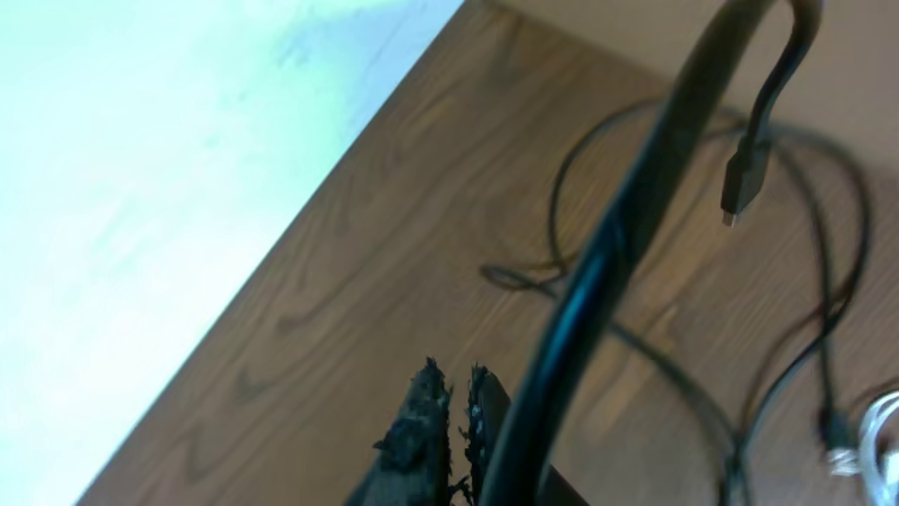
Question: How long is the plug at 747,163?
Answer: 66 millimetres

